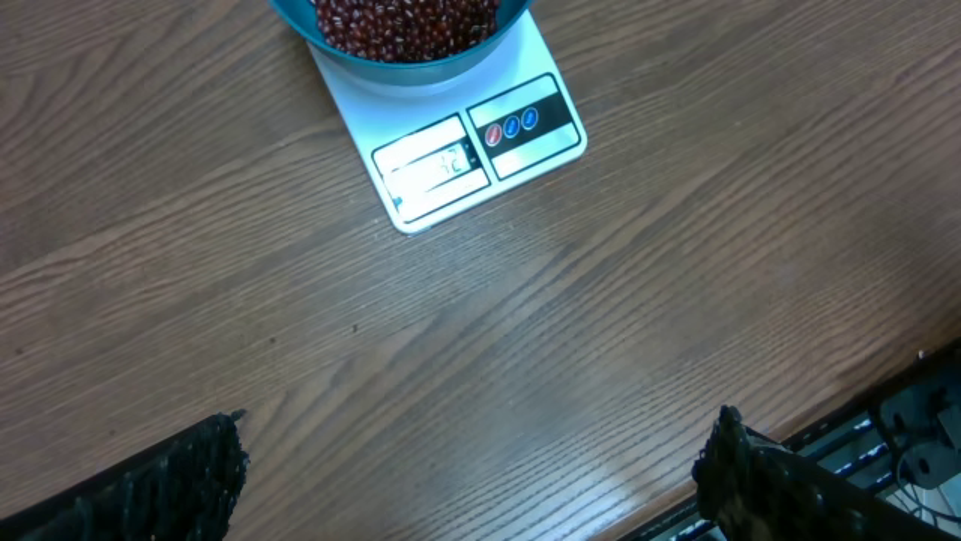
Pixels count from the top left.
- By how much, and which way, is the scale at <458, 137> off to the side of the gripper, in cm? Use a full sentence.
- I need to move sideways to line up with the scale at <458, 137>, and the move is 1.6 cm left.
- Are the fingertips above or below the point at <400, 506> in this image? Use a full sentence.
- In the image, the fingertips are above the point at <400, 506>.
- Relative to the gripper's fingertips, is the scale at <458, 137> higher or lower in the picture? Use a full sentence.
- In the picture, the scale at <458, 137> appears higher than the gripper's fingertips.
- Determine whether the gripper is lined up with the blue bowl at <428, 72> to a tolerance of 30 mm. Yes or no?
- no
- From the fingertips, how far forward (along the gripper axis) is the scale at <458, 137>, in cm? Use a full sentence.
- Looking down the gripper's axis, the fingertips are behind the scale at <458, 137> by 27.6 cm.
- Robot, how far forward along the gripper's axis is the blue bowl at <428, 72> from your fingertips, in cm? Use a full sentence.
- Along where the gripper points, the separation between its tips and the blue bowl at <428, 72> is 23.2 cm.
